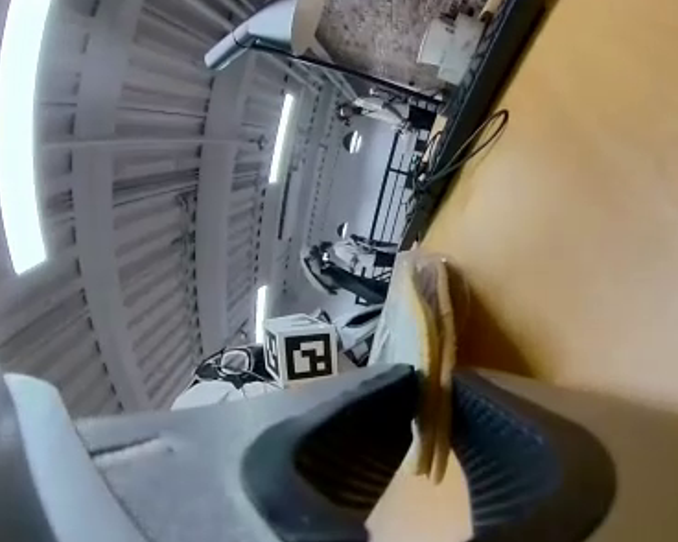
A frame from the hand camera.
Prompt: Which is closer: the spot at x=236, y=369, the spot at x=594, y=85?
Response: spot at x=594, y=85

Prompt: the camera and the spot at x=297, y=155 less than 7 feet apart?
Response: No.

Prompt: depth from camera for the spot at x=203, y=330
[feet] No need to be exact.
Response: 13

Prompt: How far is the spot at x=220, y=323 from me, looking through this camera in feet? No need to be exact.
Response: 13

Prompt: How far into the scene is the spot at x=199, y=48, counting from the camera in feet? No need to be exact.
Response: 8

Prompt: What's the depth to the spot at x=214, y=24 in feet? No need to be exact.
Response: 7

